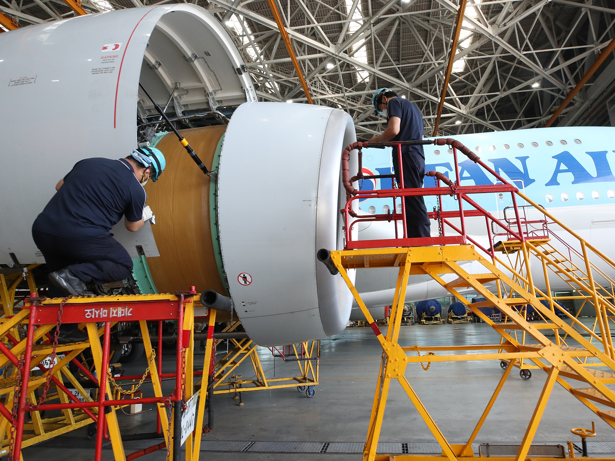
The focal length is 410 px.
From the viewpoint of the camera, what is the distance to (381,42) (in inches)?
879

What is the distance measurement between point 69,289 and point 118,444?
109cm

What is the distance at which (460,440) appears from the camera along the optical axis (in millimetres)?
4948

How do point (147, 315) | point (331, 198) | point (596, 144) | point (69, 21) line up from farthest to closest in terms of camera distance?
point (596, 144) → point (69, 21) → point (331, 198) → point (147, 315)

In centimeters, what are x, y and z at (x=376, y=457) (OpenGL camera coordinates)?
(69, -224, -404)

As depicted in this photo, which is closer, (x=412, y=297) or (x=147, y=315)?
(x=147, y=315)

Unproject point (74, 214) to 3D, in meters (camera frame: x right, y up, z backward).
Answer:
(-1.62, 0.11, -3.05)

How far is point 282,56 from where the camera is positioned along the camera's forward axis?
25044 mm

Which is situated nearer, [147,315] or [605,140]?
[147,315]

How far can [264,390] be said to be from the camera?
368 inches

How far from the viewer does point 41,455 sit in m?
5.56

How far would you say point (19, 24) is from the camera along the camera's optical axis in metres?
19.6

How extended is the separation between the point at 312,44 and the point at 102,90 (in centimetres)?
1805

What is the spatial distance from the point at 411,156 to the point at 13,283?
4.15 metres

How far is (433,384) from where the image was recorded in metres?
8.36

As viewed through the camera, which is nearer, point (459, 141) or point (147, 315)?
point (147, 315)

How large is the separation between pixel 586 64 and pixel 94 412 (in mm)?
30826

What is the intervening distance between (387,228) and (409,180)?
8.70ft

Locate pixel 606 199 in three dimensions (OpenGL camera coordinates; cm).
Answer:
(693, 71, -906)

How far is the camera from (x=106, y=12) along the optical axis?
3.99 m

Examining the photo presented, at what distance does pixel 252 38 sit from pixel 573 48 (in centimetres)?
1529

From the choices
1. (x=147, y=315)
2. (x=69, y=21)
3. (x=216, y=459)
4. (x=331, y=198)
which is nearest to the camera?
(x=147, y=315)

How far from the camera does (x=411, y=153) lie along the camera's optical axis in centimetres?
440
